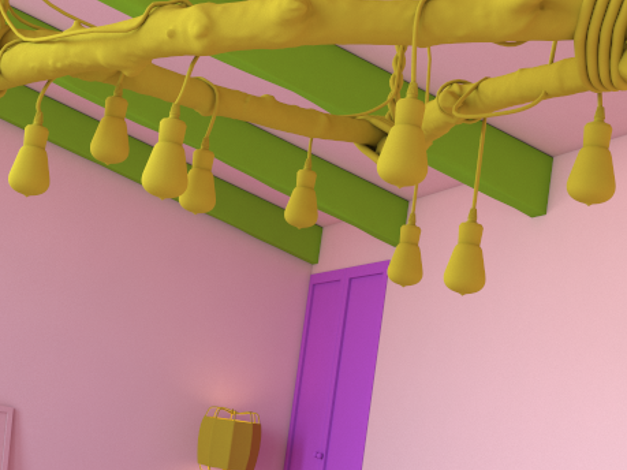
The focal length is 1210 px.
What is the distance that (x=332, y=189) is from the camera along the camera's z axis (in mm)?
7435

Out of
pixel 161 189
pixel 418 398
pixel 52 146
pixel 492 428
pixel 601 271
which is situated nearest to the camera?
pixel 161 189

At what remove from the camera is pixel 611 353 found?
5.04 metres

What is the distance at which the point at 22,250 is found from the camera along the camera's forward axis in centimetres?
867

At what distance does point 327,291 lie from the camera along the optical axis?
351 inches

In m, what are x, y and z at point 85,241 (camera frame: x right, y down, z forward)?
(-1.67, 0.05, 8.81)

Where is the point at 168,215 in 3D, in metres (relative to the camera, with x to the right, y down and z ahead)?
(-1.08, -0.15, 9.01)

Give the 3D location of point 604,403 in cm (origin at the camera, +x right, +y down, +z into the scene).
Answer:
(120, 70, 501)

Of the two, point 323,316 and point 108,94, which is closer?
point 108,94

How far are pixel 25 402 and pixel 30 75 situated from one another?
6.00 meters

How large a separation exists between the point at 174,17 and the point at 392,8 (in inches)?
18.8

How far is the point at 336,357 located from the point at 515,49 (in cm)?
389

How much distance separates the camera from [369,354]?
25.7 ft

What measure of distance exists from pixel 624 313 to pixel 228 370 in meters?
4.53

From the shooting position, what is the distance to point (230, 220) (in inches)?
355

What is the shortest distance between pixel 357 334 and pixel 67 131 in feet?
8.42

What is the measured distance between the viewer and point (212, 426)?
8518mm

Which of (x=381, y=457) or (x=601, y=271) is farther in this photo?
(x=381, y=457)

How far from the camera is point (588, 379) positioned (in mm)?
5171

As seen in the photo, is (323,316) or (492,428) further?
(323,316)

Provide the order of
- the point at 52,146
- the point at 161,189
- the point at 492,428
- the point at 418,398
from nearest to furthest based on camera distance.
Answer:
the point at 161,189 → the point at 492,428 → the point at 418,398 → the point at 52,146

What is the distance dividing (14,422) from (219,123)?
2856 mm

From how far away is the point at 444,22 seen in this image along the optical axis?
8.10ft
